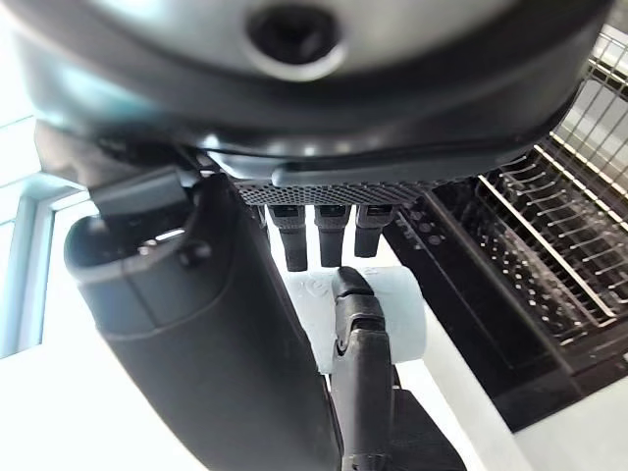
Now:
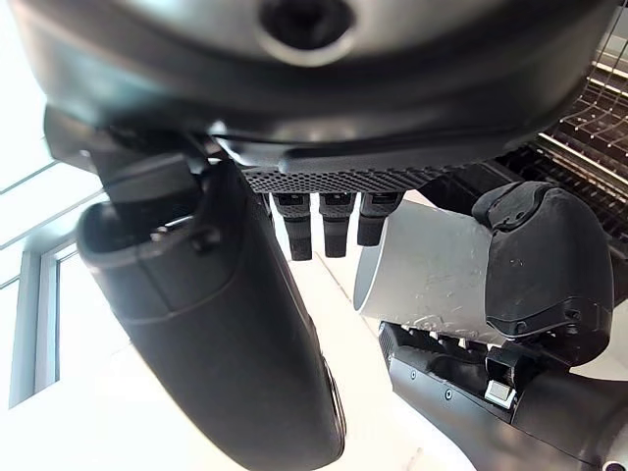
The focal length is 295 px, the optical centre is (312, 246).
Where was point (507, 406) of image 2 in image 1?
out of view
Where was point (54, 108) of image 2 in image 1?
on the gripper
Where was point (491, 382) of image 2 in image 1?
out of view
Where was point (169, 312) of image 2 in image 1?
on the gripper
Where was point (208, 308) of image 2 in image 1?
on the gripper
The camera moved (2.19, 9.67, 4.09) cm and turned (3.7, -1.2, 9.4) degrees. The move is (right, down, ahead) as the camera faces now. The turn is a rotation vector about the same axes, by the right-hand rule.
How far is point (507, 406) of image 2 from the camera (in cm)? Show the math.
Match in image 1: out of view, so can't triangulate
Depth ≈ 12.4 cm
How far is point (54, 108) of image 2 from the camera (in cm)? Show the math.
Match in image 1: it moves with the camera, so can't triangulate
Depth ≈ 4.7 cm
